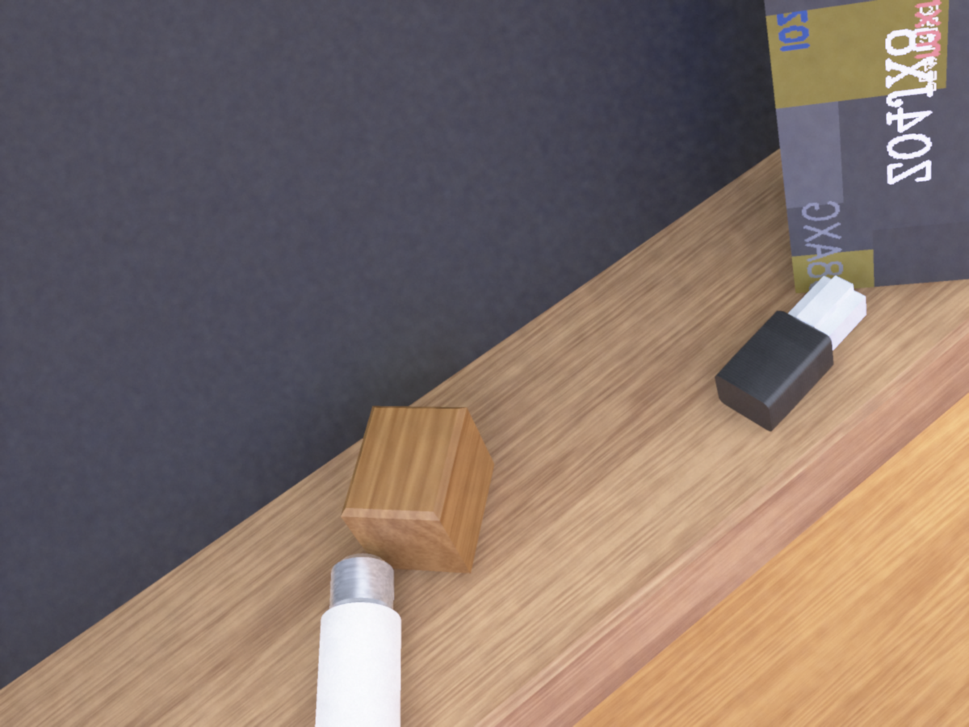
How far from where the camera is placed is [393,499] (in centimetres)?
26.4

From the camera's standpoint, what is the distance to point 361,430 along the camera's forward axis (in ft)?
1.015

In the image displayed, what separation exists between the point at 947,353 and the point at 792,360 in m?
0.039

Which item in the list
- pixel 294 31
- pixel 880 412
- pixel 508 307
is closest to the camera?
pixel 294 31

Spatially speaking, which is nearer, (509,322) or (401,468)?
(401,468)

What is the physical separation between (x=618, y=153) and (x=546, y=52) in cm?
4.0

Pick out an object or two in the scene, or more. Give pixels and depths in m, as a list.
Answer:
- block (420,488): 0.264 m

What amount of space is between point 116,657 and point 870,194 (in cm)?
20.3

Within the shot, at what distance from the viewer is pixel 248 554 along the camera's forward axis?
299mm

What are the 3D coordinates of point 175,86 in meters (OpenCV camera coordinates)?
(-0.056, -0.050, 0.225)

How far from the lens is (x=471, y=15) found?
0.824ft

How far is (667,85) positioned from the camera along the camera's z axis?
0.294 metres

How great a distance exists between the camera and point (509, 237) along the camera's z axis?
0.296 meters

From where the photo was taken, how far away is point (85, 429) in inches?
10.29

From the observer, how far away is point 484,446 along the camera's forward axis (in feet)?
0.941

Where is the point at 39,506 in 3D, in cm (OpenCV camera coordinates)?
(-9.6, 3.1, 26.7)

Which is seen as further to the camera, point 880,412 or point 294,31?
point 880,412

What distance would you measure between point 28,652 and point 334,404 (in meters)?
0.093
